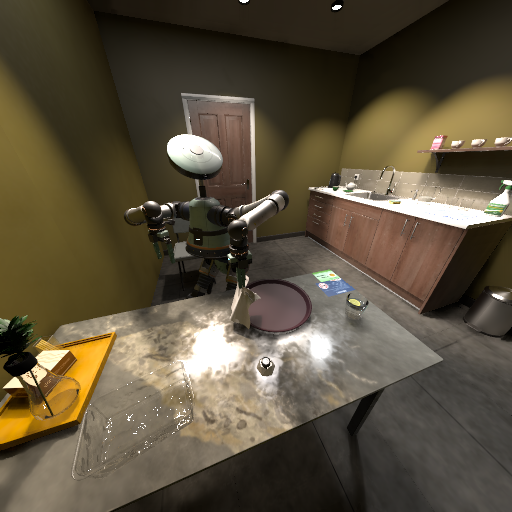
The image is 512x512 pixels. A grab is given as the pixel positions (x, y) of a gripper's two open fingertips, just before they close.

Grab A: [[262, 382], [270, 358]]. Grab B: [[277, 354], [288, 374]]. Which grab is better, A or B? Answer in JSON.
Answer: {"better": "A", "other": "misses"}

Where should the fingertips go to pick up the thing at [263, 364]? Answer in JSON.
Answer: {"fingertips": [[254, 368], [277, 370]]}

